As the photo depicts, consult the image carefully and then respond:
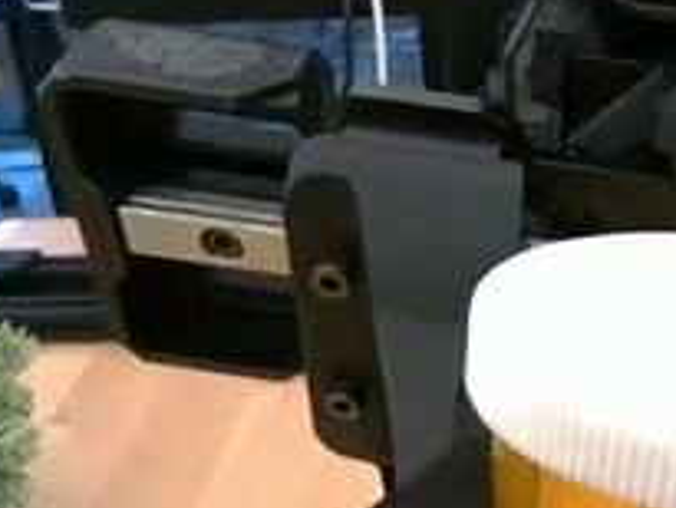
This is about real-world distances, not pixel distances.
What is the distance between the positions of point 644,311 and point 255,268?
0.278 feet

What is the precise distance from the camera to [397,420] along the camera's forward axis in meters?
0.12

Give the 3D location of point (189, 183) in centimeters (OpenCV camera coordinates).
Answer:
(-2.0, -1.0, 16.1)

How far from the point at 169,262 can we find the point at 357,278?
42 millimetres

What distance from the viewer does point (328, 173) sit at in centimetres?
13.1

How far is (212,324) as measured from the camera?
7.07 inches

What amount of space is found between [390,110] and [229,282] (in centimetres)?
4.5

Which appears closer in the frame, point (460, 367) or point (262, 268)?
point (460, 367)

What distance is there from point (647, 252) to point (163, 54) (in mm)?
73

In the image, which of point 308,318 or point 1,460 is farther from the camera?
point 1,460

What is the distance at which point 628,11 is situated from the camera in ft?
0.46

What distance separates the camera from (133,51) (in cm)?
14.4

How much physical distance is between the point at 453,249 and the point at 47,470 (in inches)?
17.25

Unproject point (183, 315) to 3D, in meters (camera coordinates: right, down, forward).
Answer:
(-0.023, 0.010, 0.178)

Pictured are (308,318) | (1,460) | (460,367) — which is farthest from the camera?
(1,460)

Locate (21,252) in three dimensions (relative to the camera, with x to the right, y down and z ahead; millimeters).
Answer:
(-187, 0, 718)

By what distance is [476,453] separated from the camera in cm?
9.8

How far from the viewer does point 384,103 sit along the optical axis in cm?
14.5

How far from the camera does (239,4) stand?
37.47 inches

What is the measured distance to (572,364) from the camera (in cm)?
7.7

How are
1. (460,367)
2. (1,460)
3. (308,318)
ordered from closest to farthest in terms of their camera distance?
(460,367), (308,318), (1,460)

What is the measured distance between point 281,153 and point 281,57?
17mm
